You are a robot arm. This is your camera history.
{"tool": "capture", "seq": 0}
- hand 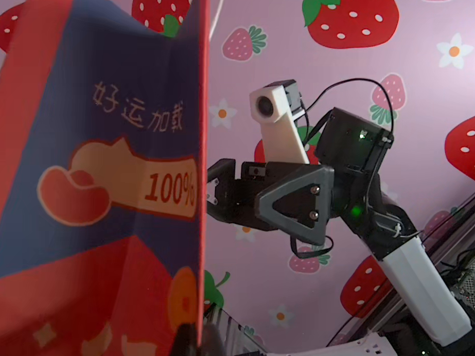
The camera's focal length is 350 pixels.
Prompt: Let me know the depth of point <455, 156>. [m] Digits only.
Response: 0.699

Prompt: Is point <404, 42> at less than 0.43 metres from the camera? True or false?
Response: false

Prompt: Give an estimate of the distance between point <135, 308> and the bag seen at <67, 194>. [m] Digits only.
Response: 0.044

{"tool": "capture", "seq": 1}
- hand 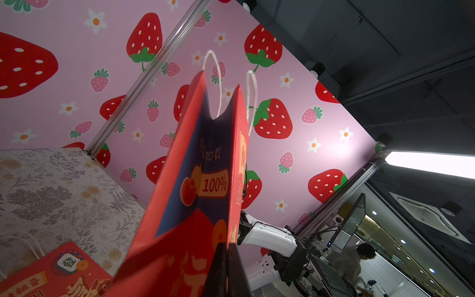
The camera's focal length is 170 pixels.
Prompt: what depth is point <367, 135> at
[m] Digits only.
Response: 0.683

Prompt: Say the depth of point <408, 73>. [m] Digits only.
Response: 1.637

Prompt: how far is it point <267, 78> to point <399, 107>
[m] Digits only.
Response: 2.229

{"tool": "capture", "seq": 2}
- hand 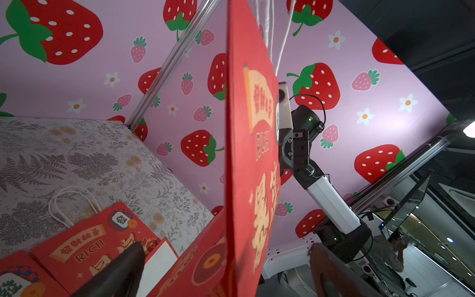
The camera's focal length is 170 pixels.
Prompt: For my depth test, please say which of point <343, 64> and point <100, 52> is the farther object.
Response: point <343, 64>

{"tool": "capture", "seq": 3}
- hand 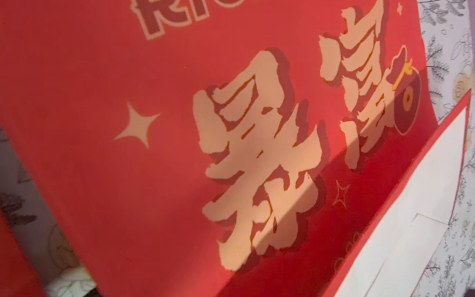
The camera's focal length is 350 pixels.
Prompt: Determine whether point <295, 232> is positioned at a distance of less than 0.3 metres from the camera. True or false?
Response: true

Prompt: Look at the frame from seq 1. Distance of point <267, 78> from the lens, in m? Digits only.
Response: 0.701

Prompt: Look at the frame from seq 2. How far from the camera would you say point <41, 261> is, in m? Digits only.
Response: 0.300

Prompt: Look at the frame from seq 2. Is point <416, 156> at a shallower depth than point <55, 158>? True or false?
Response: false

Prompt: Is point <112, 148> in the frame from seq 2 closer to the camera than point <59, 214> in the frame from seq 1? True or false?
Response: false

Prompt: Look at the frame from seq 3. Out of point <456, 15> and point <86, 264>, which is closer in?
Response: point <86, 264>

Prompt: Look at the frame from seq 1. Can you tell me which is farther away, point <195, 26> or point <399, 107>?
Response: point <399, 107>

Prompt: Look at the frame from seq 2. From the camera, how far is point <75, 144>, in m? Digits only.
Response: 0.522

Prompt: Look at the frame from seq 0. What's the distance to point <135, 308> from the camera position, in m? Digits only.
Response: 0.121

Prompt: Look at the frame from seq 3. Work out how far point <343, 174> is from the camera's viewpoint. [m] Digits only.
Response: 0.171

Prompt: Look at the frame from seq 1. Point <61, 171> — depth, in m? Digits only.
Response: 0.597

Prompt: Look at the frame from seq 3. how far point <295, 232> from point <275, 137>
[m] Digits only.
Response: 0.044

